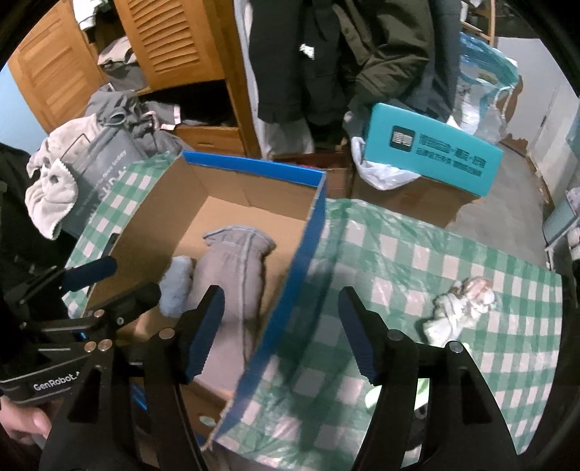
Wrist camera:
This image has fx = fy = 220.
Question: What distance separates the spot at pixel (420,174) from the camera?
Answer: 42.1 cm

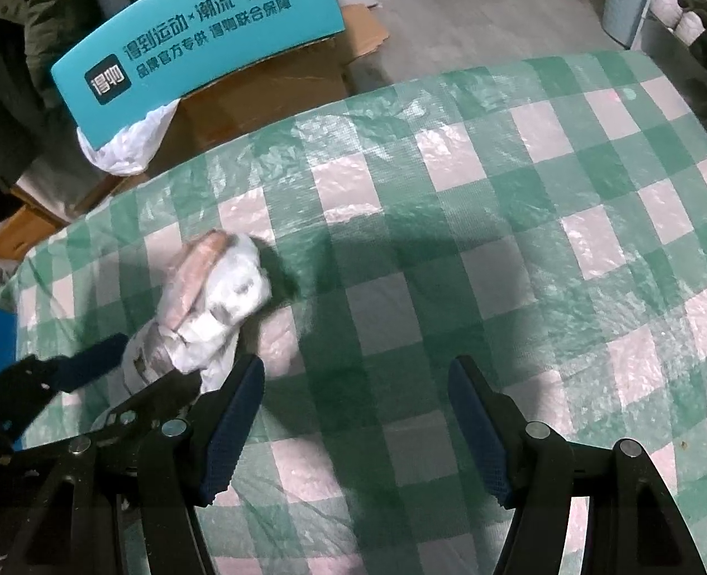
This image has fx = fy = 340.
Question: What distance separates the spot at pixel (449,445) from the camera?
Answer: 14.6 cm

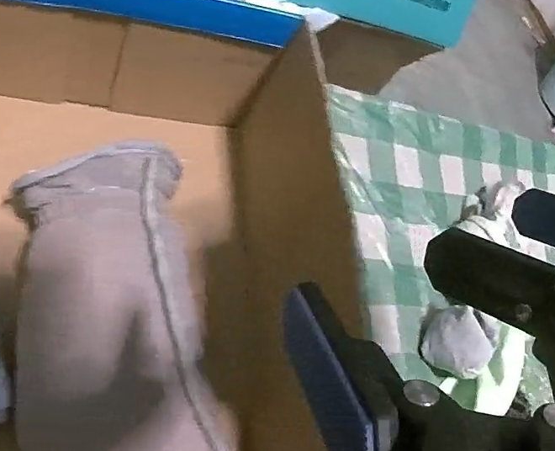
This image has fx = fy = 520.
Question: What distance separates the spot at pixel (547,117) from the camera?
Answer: 139.8 cm

